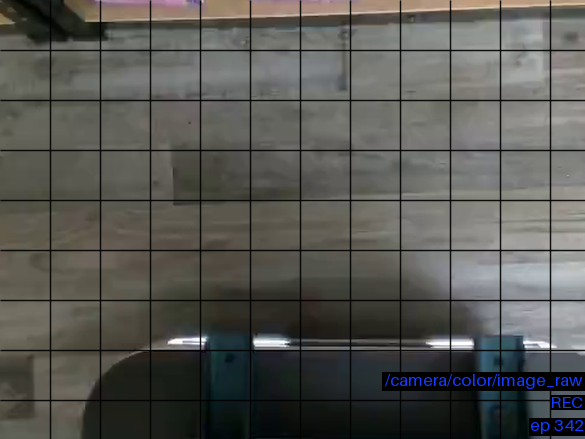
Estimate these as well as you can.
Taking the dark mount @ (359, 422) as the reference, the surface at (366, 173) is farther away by 336 mm.
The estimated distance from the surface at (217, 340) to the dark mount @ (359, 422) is 147 mm.
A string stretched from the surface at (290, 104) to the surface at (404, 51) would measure 169 mm.
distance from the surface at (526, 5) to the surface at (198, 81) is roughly 436 mm
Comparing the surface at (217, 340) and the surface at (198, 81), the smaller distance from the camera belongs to the surface at (217, 340).
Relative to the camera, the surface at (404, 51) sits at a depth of 991 mm.
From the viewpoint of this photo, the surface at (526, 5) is 924 mm away.
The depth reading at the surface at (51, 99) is 1014 mm.
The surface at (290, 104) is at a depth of 996 mm.
